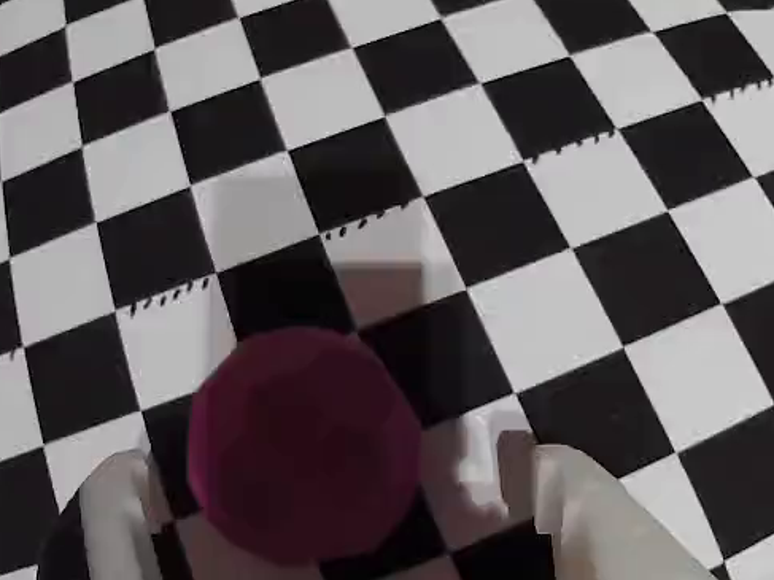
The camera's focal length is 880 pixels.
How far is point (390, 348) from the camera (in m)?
0.15
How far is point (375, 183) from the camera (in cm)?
15.9
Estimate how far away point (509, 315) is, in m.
0.15
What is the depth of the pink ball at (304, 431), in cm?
12.0
